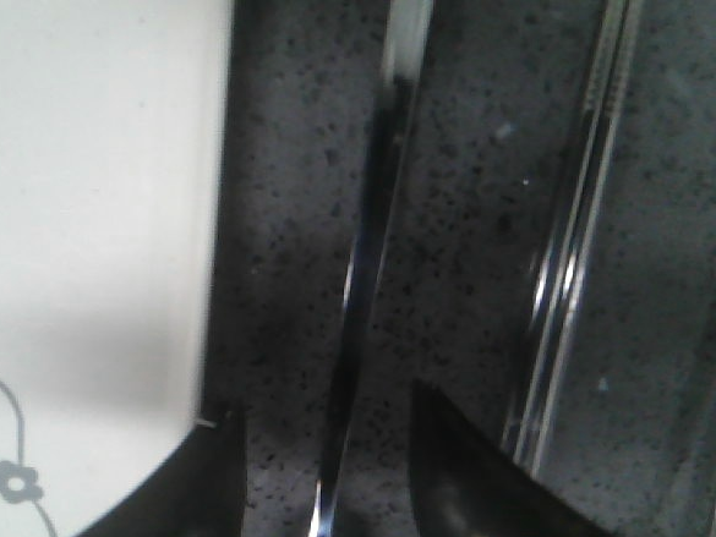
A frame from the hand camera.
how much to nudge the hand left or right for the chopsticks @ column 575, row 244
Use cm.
right 5.4
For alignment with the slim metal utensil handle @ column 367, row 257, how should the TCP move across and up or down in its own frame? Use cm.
right 0.7, up 2.9
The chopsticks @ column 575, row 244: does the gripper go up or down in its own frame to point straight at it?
up
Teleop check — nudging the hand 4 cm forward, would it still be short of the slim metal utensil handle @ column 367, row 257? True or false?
false
